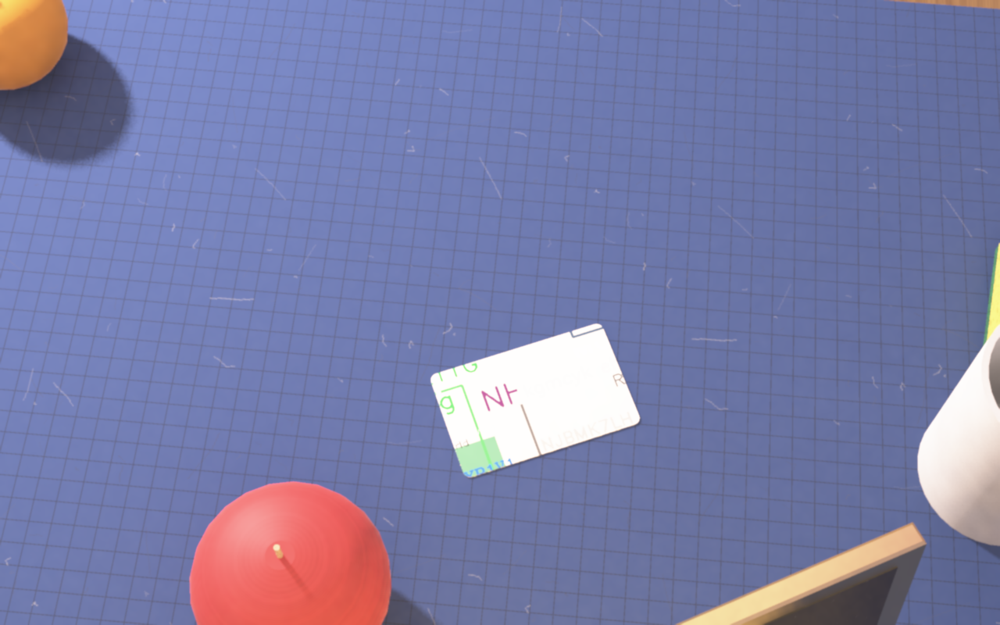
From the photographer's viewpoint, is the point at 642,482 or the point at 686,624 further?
the point at 642,482

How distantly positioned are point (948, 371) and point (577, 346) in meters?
0.175

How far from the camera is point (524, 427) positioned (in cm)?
72.0

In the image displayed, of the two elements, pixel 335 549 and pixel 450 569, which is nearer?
pixel 335 549

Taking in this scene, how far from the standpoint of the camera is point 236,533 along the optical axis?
624 millimetres

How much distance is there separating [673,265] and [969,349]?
0.479ft

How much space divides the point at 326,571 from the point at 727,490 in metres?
0.197

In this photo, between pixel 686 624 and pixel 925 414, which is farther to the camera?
pixel 925 414

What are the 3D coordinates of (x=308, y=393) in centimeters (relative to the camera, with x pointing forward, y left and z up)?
(72.8, 9.0, -3.8)

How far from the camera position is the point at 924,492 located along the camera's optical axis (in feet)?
2.320

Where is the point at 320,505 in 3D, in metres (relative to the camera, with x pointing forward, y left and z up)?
(0.632, 0.073, -0.079)

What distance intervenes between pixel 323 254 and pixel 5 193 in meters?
0.164

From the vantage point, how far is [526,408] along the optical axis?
2.376 ft

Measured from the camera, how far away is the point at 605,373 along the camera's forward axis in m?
0.732

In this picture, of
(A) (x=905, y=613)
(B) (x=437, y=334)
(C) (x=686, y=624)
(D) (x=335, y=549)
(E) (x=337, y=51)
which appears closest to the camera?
(C) (x=686, y=624)

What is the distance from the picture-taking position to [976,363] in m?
0.632

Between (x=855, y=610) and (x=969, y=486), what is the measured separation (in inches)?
7.38

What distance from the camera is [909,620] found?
2.237ft

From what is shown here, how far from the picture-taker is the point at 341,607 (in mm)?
617

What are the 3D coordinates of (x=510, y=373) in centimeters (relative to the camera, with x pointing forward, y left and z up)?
(73.2, -0.5, -2.9)

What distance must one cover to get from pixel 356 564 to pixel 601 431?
14.9cm

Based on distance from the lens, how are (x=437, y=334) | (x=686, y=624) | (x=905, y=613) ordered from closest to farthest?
1. (x=686, y=624)
2. (x=905, y=613)
3. (x=437, y=334)

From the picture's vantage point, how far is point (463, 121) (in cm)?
79.4
